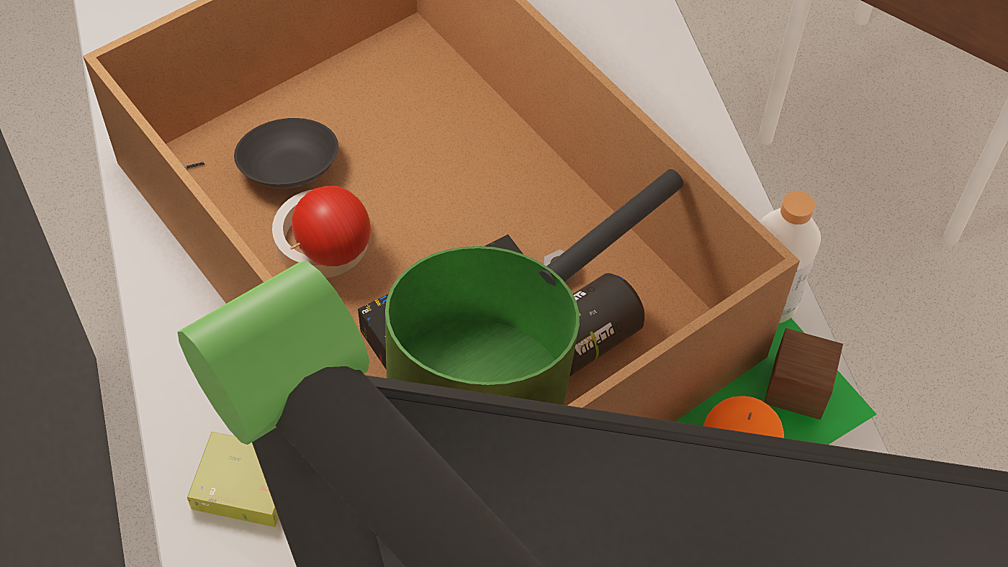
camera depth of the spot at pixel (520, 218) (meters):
1.5
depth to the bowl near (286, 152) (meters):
1.6
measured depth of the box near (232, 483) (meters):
1.3
